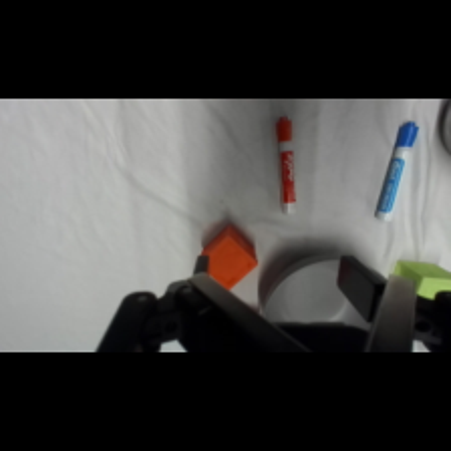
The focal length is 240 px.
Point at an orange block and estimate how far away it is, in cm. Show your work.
Position in the image: (230, 256)
Opposite edges: (212, 242), (245, 274)
Span in pixels = sqrt((245 - 212)**2 + (274 - 242)**2) = 46 px
Actual span ~ 6.1 cm
Depth = focal length * actual span / span in pixels = 240 * 6.1 / 46 = 31.8 cm
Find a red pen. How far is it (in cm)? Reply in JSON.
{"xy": [284, 125], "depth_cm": 30.6}
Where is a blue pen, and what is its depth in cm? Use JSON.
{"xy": [407, 133], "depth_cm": 30.7}
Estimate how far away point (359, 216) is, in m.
0.34
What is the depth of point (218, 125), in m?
0.32
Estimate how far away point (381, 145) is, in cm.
31.7
